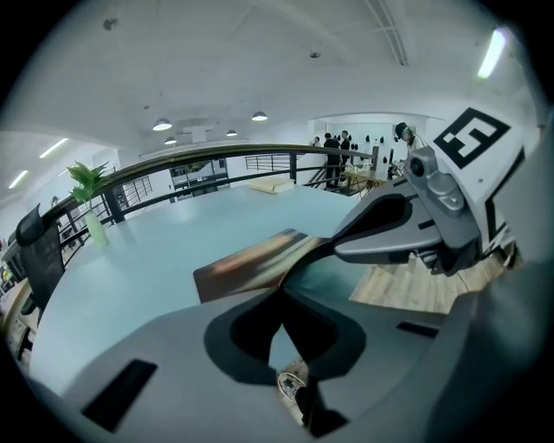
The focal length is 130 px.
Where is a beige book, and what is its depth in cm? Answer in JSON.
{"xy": [273, 185], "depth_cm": 58.9}
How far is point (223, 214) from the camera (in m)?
0.41
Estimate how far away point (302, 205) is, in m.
0.46
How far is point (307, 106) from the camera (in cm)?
323.6
